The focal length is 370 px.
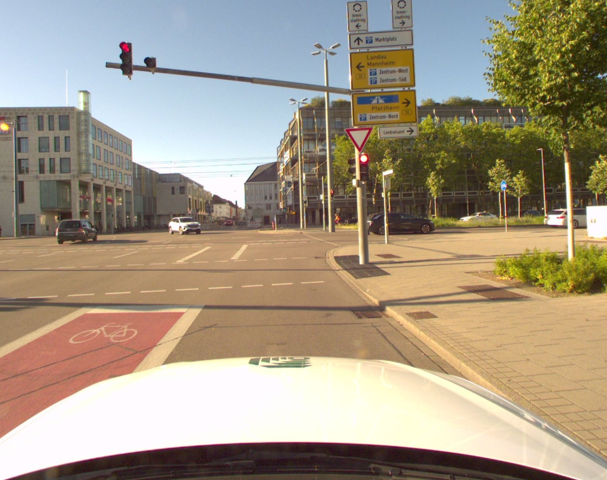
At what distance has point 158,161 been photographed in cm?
3229

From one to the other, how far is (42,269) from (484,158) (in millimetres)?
60062

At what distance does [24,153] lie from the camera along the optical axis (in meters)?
56.7

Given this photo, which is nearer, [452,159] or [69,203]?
[452,159]

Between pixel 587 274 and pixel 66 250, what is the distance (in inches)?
819

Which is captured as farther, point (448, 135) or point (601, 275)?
point (448, 135)

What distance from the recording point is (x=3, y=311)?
5.97 metres

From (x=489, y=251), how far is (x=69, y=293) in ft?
40.8

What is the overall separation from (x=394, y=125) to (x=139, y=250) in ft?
43.3

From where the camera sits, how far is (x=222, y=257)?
549 inches

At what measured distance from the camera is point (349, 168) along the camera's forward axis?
2353 inches

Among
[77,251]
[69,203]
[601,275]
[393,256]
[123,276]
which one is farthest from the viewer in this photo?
[69,203]

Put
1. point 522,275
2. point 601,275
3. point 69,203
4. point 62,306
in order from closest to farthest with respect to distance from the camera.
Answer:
point 62,306
point 601,275
point 522,275
point 69,203

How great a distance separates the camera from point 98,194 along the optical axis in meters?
73.6

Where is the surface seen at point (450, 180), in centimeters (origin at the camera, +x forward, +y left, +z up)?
(5703, -2157, 879)

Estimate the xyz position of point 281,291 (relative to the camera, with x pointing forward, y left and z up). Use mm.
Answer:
(7649, 471, -1023)

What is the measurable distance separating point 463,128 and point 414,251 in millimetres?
48178

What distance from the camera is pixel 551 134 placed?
7.75 meters

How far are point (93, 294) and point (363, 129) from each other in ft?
27.5

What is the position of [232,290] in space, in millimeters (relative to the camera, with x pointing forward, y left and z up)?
(7771, 1503, -1022)

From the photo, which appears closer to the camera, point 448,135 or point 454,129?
point 454,129

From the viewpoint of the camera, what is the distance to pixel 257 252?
1544 centimetres

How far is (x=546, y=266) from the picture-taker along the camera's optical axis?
709 cm
